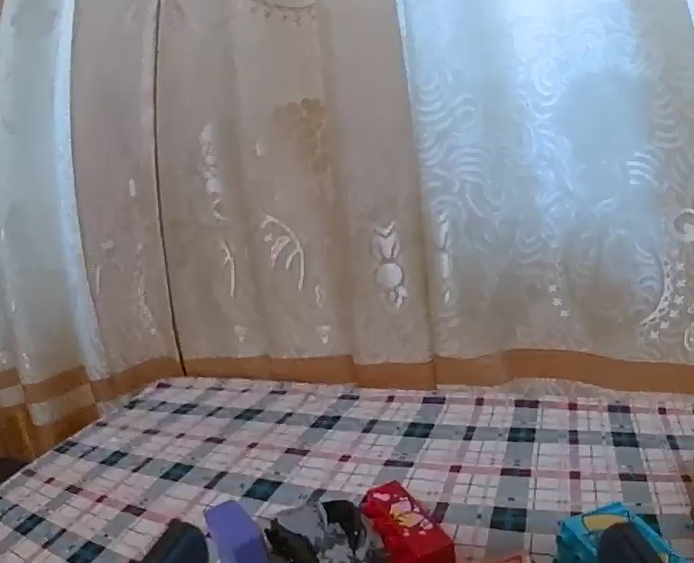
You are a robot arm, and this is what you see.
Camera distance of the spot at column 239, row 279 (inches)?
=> I'd say 19.7 inches.
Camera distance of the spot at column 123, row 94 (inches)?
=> I'd say 19.2 inches.
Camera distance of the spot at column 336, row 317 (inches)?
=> I'd say 18.7 inches.
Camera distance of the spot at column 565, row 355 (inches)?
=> I'd say 15.9 inches.
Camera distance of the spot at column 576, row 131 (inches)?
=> I'd say 14.7 inches.
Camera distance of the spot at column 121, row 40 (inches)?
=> I'd say 18.7 inches.
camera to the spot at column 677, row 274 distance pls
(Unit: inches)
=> Depth: 13.2 inches.
